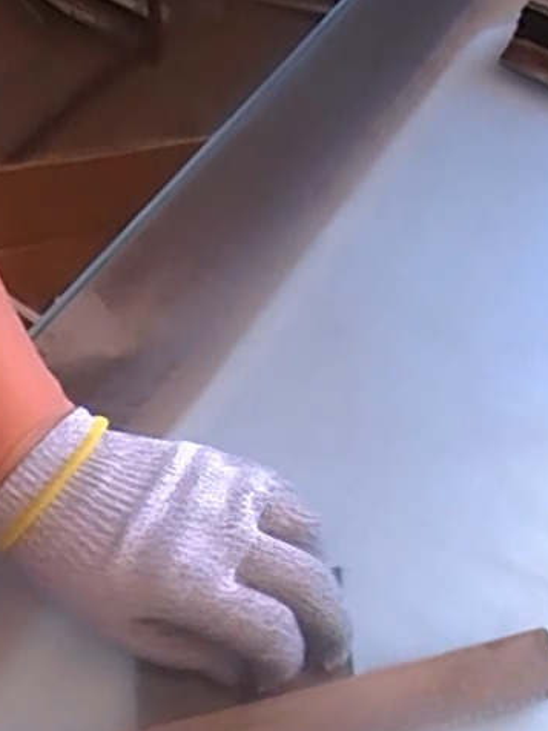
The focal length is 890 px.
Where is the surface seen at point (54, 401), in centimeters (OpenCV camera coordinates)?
(-9.2, 1.5, 37.0)

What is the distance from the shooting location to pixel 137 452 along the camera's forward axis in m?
0.37

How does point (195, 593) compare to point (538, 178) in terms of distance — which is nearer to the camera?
point (195, 593)

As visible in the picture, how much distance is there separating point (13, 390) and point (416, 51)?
1.229 ft

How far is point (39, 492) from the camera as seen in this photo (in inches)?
13.73

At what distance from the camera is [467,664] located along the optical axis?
14.70 inches

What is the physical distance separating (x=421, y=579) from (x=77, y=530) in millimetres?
164

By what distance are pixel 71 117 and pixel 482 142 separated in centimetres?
143.8

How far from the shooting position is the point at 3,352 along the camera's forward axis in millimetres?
355

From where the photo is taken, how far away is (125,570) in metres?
0.33

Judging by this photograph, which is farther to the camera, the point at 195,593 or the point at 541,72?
the point at 541,72

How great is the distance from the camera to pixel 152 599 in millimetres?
334

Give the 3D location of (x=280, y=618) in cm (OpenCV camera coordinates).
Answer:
(0.2, 9.4, 32.9)

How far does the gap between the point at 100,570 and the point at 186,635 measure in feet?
0.14

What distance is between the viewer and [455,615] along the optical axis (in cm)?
40.0

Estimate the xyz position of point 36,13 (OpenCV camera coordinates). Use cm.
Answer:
(-48.8, -72.1, 182.5)

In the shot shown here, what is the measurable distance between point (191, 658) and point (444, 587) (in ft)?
0.41

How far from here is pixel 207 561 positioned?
33.5 cm

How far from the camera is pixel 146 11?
1.78 metres
